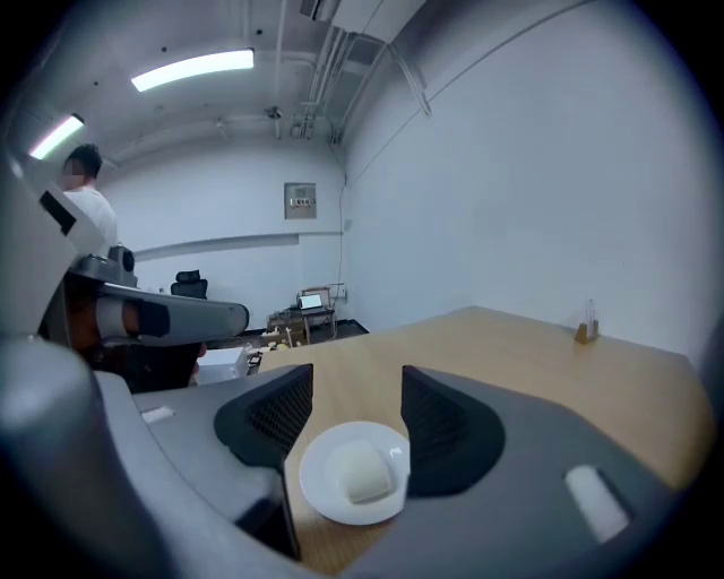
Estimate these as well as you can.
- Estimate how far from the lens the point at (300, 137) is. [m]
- roughly 1.895 meters
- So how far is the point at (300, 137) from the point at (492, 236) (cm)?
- roughly 266.0 centimeters
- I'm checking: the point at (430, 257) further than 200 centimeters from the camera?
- nope
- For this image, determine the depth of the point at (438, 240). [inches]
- roughly 38.6 inches
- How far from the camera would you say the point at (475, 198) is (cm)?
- roughly 70.3 centimeters
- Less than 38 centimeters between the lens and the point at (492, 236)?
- nope
